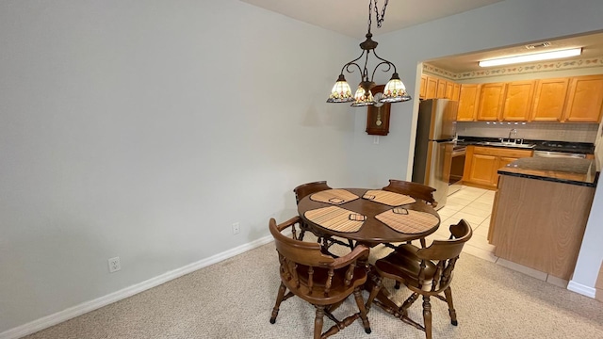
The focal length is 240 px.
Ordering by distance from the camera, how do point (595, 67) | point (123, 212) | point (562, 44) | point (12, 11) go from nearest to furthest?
1. point (12, 11)
2. point (123, 212)
3. point (562, 44)
4. point (595, 67)

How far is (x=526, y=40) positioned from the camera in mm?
2098

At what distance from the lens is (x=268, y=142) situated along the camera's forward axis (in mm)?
2648

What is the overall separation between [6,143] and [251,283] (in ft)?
6.10

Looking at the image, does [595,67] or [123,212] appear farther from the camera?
[595,67]

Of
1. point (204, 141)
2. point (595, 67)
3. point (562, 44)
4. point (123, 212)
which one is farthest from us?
point (595, 67)

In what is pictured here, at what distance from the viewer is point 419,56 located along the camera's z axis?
2799mm

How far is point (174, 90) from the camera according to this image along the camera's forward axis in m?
1.97

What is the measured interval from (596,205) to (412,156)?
5.24 ft

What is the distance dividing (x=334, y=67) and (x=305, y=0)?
3.35ft

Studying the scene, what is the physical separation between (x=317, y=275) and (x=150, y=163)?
5.06 feet

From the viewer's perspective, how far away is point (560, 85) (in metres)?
4.16

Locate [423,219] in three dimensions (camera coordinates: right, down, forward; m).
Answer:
(0.83, 0.34, 1.64)

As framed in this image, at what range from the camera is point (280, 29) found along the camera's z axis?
253cm

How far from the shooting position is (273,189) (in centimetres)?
280

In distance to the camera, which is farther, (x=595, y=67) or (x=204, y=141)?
(x=595, y=67)

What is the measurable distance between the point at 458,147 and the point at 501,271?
121 inches

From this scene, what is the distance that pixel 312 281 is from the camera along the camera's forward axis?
1381 mm

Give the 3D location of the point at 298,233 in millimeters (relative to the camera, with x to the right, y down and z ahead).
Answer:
(-43, 833, 3172)

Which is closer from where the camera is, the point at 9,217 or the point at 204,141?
the point at 9,217

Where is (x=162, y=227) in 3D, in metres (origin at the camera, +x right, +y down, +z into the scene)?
(-1.18, 0.49, 2.06)

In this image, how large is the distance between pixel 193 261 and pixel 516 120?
5.95 metres

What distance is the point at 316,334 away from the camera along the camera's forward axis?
1.38 meters
